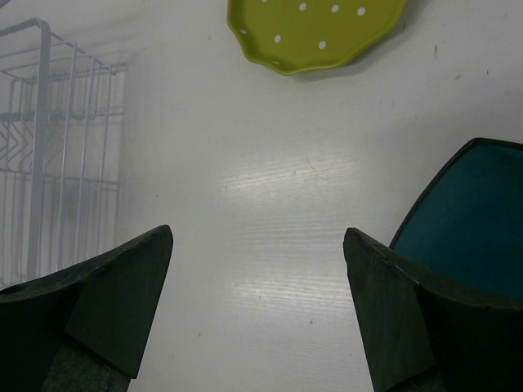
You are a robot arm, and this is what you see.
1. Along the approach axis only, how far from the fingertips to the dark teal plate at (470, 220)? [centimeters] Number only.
5.5
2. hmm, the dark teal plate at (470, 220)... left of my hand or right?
right
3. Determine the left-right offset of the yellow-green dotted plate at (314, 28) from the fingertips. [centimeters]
right: 4.8
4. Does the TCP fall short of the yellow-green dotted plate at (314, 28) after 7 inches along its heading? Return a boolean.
True
